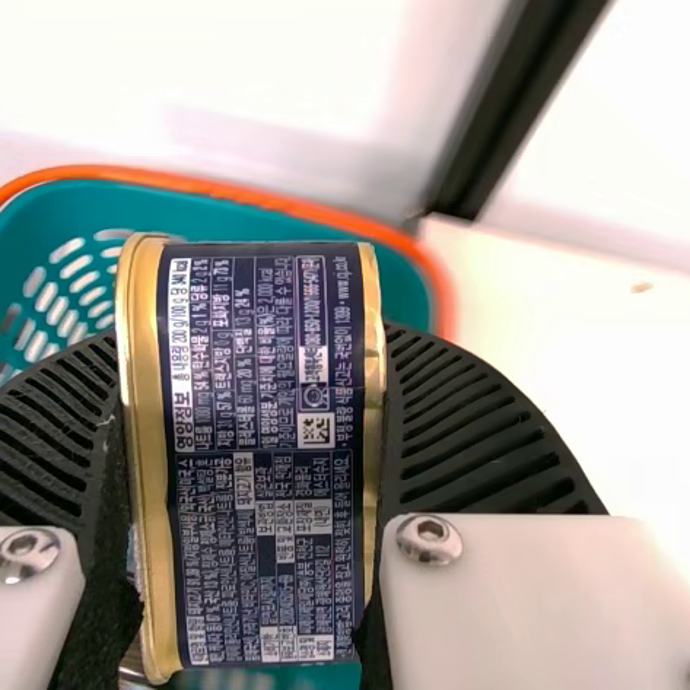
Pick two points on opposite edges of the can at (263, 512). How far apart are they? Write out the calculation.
True size ≈ 8.4 cm
Edges: (244, 245), (275, 662)
Size in the image = √((275 - 244)² + (662 - 245)²) = 418 px
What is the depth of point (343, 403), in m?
0.10
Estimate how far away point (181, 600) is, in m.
0.11
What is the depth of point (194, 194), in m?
0.37
